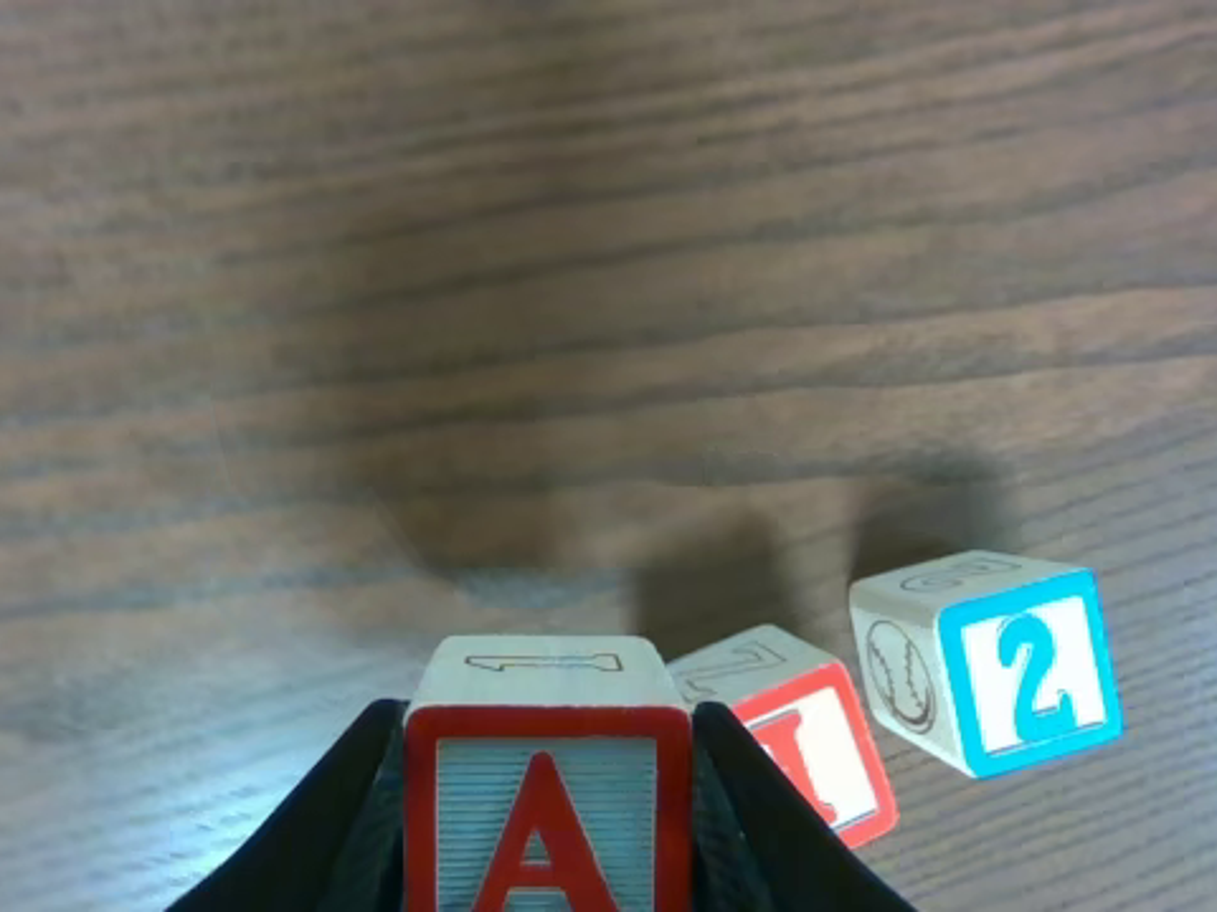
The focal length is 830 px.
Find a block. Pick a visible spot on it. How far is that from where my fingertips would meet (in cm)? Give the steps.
Where the fingertips would meet: at (532, 748), depth ≈ 9.5 cm
Block: at (548, 723), depth ≈ 8.3 cm
Forward = object depth - fingertip depth = 8.3 - 9.5 = -1.2 cm
Right of the fingertips ≈ 0.2 cm
Down from the fingertips ≈ -0.7 cm
Distance = sqrt(forward^2 + right^2 + down^2) = sqrt((-1.2)^2 + 0.2^2 + (-0.7)^2) = 1.4 cm
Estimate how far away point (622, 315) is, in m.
0.157
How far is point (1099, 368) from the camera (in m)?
0.170
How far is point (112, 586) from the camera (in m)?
0.146
